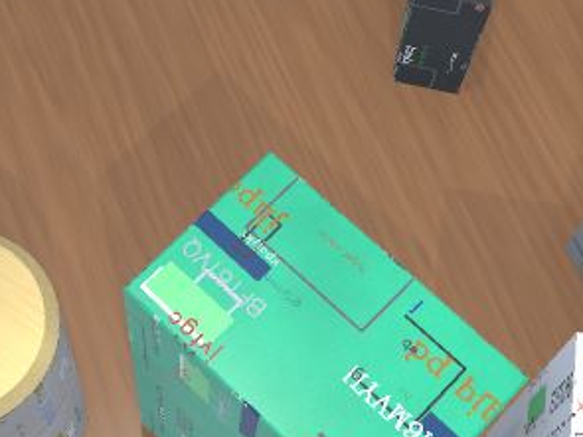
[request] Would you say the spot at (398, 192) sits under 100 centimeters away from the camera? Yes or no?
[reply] yes
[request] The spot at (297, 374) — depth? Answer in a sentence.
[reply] The spot at (297, 374) sits 36.0 centimeters from the camera.
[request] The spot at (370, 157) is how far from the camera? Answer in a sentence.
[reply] The distance from the camera to the spot at (370, 157) comes out to 56.2 centimeters.
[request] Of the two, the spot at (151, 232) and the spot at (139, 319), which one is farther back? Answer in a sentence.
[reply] Seen from the camera, of the spot at (151, 232) and the spot at (139, 319) the further one is the spot at (151, 232).
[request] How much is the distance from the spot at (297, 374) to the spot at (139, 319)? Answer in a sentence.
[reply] The vector from the spot at (297, 374) to the spot at (139, 319) has a length of 5.2 centimeters.
